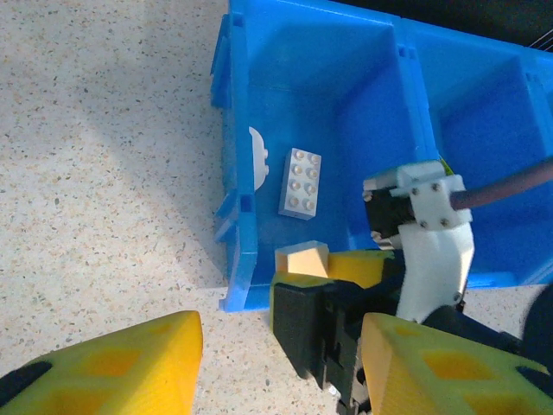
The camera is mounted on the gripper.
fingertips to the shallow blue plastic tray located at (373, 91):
28cm
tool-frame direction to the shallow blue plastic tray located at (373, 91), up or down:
up
